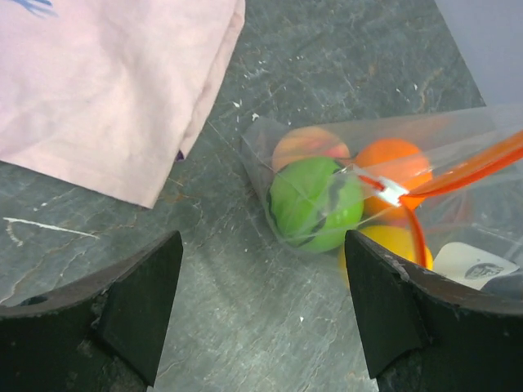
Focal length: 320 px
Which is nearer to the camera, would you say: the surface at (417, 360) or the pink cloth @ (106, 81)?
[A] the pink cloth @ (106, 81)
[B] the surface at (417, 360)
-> B
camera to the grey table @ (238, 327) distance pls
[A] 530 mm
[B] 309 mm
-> B
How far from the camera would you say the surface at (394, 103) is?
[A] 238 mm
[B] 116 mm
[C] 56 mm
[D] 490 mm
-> D
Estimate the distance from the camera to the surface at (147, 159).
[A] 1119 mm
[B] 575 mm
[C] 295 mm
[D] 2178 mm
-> C
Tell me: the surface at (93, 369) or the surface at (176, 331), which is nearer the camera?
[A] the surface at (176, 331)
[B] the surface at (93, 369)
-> B
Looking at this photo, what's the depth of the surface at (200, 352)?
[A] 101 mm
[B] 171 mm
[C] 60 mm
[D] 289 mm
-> D
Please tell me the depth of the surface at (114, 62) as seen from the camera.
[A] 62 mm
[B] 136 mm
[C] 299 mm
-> C
